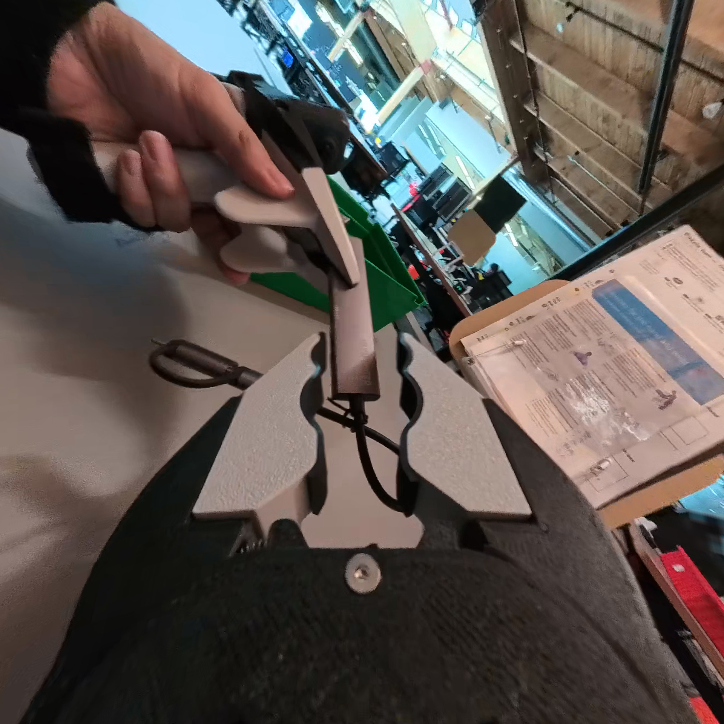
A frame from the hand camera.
Guess how far the printed sheet @ (607, 371) is from the lens.
[a] 35 inches
[b] 17 inches
b
If I'm looking through this camera, how far away is the point at (689, 36)?
[a] 45 inches
[b] 99 inches
[c] 67 inches
[d] 31 inches
b
Please determine whether the point at (29, 646) is closer to the camera than the point at (0, 121).
[a] No
[b] Yes
b
The point at (5, 204) and the printed sheet @ (607, 371): distance?
[a] 13 inches
[b] 25 inches
b
Range to the point at (5, 204)?
[a] 7 inches
[b] 3 inches
[c] 4 inches
[d] 2 inches
a
Would you say the point at (579, 4) or the point at (718, 177) is farther from the camera?
[a] the point at (579, 4)
[b] the point at (718, 177)
a
In this picture, how far from the camera is the point at (349, 149)?
[a] 262 inches
[b] 401 inches
[c] 112 inches
[d] 171 inches
d
